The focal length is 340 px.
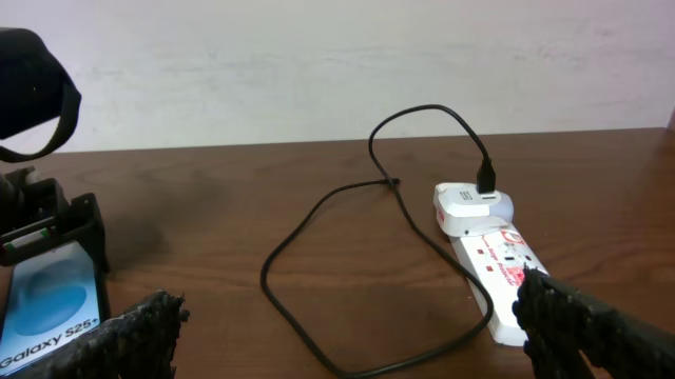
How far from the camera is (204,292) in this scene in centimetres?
32.7

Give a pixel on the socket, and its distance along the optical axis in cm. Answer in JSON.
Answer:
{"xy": [494, 262], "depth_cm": 29.9}

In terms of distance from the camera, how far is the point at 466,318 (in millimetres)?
284

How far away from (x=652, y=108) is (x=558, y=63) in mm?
192

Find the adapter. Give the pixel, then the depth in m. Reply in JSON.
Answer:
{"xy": [463, 205], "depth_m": 0.327}

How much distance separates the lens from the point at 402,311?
29.5cm

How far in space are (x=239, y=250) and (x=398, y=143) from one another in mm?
334

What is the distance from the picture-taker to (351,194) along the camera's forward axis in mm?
462

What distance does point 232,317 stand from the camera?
0.983 ft

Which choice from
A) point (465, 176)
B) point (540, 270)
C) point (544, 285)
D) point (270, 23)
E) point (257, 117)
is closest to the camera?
point (544, 285)

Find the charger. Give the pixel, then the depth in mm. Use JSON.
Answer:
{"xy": [392, 183], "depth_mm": 474}

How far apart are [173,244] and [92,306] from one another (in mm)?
102

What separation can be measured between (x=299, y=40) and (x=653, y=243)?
513 millimetres

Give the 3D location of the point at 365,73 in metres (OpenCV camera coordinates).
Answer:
(0.051, -0.186, 0.555)

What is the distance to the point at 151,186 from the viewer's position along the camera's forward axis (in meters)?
0.512

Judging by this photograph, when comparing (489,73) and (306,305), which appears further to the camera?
(489,73)

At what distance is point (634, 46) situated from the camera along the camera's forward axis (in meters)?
0.520

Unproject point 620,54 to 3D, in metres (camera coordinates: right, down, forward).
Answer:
(0.445, -0.208, 0.526)

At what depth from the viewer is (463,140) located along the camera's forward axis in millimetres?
588

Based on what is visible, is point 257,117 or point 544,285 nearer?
point 544,285
